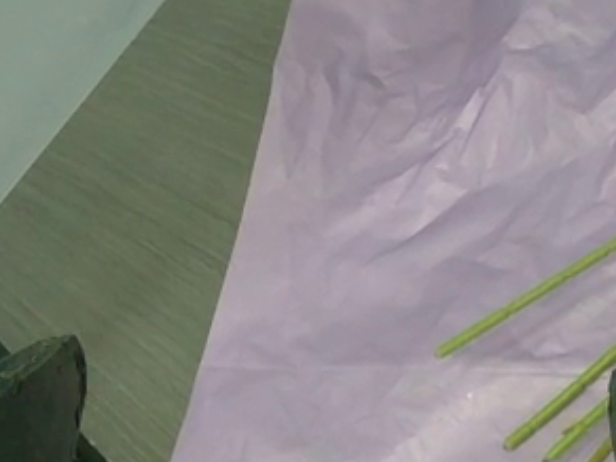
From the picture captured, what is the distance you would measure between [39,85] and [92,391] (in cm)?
36.6

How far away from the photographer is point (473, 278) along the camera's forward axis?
0.467 meters

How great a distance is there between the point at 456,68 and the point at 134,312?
260 mm

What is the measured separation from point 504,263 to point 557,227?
3.2 centimetres

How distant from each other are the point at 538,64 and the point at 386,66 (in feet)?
0.373

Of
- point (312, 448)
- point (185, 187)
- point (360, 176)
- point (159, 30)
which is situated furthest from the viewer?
point (159, 30)

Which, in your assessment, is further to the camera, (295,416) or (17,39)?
(17,39)

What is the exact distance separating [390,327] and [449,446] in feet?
0.260

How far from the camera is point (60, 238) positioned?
27.85 inches

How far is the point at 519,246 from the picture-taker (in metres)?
0.463

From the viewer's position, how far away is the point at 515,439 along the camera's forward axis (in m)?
0.404

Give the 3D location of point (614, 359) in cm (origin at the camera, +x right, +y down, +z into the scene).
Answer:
(13.7, 5.7, 39.8)

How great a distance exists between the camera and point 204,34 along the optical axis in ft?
2.447

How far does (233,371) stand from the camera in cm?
52.3

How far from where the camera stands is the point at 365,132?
564 millimetres

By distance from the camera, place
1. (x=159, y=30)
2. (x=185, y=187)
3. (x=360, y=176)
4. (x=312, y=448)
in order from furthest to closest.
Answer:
1. (x=159, y=30)
2. (x=185, y=187)
3. (x=360, y=176)
4. (x=312, y=448)

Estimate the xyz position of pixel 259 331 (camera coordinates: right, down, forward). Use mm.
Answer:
(-27, 58, 529)

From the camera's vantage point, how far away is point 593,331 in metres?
0.413

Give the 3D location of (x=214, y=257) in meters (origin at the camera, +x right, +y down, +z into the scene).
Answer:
(-0.059, 0.017, 0.594)

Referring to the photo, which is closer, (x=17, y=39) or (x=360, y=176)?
(x=360, y=176)

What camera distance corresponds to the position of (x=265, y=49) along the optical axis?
687mm

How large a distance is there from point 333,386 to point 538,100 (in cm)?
18.8
